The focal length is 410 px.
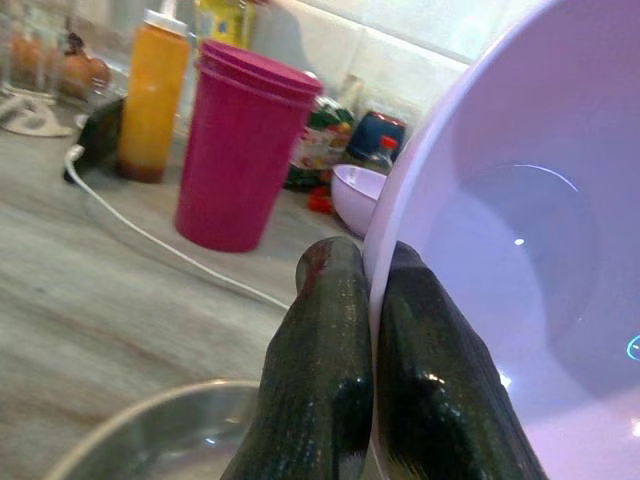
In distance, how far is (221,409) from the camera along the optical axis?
0.610ft

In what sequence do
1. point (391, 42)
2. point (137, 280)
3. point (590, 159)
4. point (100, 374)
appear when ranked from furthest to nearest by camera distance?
point (391, 42) > point (137, 280) > point (100, 374) > point (590, 159)

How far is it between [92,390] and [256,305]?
5.07 inches

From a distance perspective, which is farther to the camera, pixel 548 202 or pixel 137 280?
pixel 137 280

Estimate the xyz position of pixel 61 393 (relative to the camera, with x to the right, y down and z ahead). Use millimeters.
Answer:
(-124, 75, 194)

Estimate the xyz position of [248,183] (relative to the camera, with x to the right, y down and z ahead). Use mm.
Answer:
(-61, -43, 342)

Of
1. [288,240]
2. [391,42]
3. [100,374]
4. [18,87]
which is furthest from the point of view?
[391,42]

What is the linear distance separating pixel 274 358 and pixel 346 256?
2.4 centimetres

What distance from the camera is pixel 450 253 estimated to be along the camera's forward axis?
0.123 meters

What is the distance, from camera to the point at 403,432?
6.1cm

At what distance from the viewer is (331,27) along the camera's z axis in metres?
0.646

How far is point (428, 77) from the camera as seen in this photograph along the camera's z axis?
629mm

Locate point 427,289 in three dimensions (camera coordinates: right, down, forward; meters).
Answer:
(0.018, 0.009, 0.068)

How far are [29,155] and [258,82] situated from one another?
0.865 ft

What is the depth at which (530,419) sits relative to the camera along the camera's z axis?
13.6 cm

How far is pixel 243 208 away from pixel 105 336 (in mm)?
155

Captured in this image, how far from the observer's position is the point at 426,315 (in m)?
0.064

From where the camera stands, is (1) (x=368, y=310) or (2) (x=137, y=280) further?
(2) (x=137, y=280)

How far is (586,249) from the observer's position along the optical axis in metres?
0.137

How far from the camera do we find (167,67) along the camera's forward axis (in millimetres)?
393

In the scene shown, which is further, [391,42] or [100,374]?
[391,42]

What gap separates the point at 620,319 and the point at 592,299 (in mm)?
12

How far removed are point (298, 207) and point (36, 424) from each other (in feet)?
1.250
